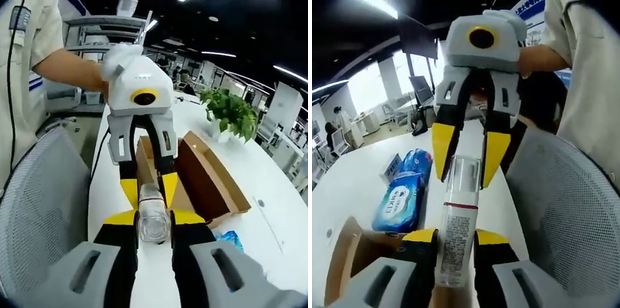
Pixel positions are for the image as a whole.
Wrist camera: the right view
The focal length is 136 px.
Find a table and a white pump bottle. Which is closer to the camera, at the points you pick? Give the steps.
Table: pixel (353, 186), depth: about 46.6 cm
White pump bottle: pixel (455, 221), depth: about 9.5 cm
Depths: 9.5 < 46.6
Closer: white pump bottle
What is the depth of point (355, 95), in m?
3.366
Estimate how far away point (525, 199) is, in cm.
27.8
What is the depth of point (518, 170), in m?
0.318
